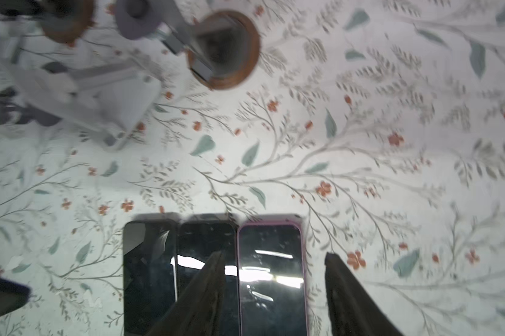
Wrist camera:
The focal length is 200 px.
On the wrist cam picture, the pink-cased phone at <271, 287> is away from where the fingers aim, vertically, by 5.2 in down.
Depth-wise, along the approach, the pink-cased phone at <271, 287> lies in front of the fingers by 2.7 in.
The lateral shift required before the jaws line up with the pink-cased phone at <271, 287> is 0.1 in to the left.
